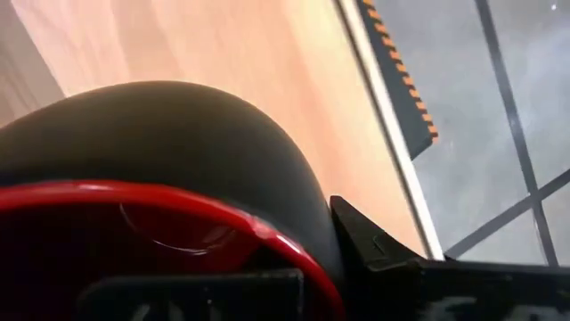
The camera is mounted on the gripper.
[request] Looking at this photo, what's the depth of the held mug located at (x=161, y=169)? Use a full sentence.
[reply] The range from the camera to the held mug located at (x=161, y=169) is 0.05 meters.
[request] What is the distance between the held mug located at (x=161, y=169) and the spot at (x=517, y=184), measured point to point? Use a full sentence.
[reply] The actual distance between the held mug located at (x=161, y=169) and the spot at (x=517, y=184) is close to 1.89 meters.
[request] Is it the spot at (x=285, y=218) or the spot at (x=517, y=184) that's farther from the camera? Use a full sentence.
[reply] Given the spot at (x=285, y=218) and the spot at (x=517, y=184), the farther one from the lens is the spot at (x=517, y=184).
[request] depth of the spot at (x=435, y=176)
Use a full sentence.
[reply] From the lens, the spot at (x=435, y=176) is about 1.32 meters away.
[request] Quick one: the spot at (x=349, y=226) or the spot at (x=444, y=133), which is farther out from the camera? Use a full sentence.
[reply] Comparing the spot at (x=349, y=226) and the spot at (x=444, y=133), the more distant object is the spot at (x=444, y=133).
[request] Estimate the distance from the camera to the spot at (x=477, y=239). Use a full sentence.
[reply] Looking through the camera, the spot at (x=477, y=239) is about 1.43 meters away.
